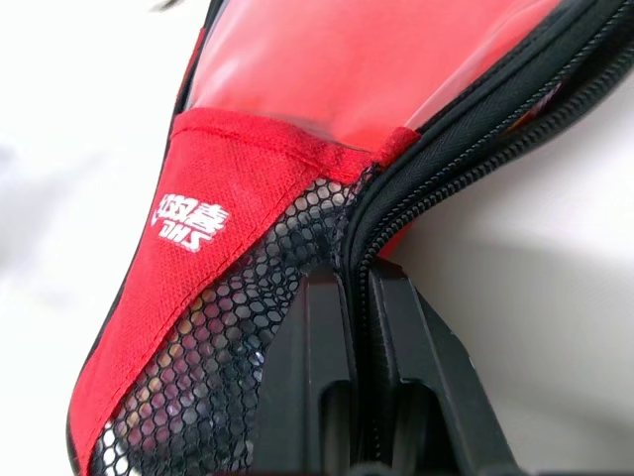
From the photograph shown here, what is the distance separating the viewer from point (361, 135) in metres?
0.11

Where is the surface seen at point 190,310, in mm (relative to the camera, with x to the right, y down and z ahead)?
(-32, 19, 103)

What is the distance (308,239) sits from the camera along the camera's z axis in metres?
0.10

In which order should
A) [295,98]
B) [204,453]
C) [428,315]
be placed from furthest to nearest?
[295,98]
[204,453]
[428,315]

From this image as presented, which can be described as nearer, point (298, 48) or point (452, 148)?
point (452, 148)

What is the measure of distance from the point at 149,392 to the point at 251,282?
0.129 feet

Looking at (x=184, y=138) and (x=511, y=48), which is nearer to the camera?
(x=511, y=48)

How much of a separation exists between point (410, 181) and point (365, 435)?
5.4 centimetres

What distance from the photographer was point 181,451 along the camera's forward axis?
9.7cm

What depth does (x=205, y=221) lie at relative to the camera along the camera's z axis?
10.8 cm

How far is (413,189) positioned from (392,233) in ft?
0.04

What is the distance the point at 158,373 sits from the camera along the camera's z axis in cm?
10.2

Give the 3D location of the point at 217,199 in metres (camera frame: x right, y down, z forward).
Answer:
(-0.027, -0.011, 0.111)

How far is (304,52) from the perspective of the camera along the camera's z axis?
0.13 m

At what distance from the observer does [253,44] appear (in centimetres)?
13.8

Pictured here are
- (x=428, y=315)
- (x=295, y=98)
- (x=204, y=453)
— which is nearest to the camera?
(x=428, y=315)

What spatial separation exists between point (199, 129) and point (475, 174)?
85mm

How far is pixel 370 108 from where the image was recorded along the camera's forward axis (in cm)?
11.4

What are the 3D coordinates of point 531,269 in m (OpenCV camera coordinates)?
(0.056, 0.008, 0.100)

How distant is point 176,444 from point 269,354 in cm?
5.3

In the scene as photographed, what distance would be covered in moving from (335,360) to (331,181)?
52mm

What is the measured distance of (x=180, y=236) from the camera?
0.11m
